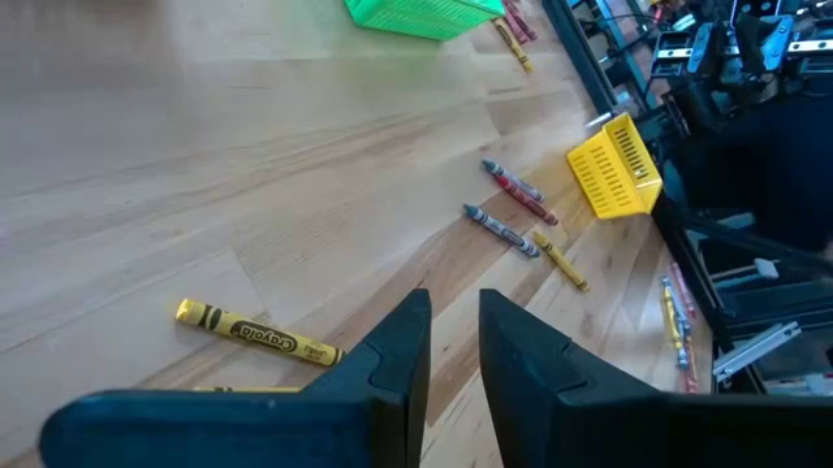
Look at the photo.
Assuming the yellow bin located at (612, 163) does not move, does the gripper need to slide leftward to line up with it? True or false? false
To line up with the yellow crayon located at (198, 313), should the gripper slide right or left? left
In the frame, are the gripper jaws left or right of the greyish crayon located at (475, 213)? left
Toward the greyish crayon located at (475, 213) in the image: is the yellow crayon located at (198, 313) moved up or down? up
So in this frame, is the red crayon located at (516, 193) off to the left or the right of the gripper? right
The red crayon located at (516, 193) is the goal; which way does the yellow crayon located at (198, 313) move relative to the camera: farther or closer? farther
